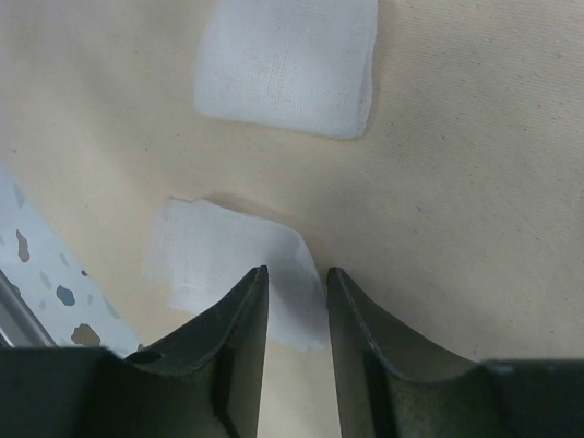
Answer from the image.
Quick one: depth of the point at pixel (20, 245)? A rough figure will do. Answer in a sentence.
The distance from the camera to the point at pixel (20, 245) is 25 cm.

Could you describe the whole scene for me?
Two pieces of thin white cloth lie on a plain tan surface, with the dark fingers of a gripper reaching in from the bottom edge. On the left there is a strip of pale material with grey spots, and a dark bar beside it at the edge of the view.

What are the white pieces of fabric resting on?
They are resting on a tan surface.

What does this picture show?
It shows a dark two-fingered gripper over one of two white cloths lying on a tan surface.

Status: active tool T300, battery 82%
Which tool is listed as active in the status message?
Tool T300

Let me know the depth of the spot at (408, 346). A rough figure will do. Answer in a sentence.
The distance from the camera to the spot at (408, 346) is 8 cm.

From where this photo was taken, how far away is the spot at (157, 63)? A rough figure will do. Answer in a sentence.
Measured from the camera, the spot at (157, 63) is 17 cm away.

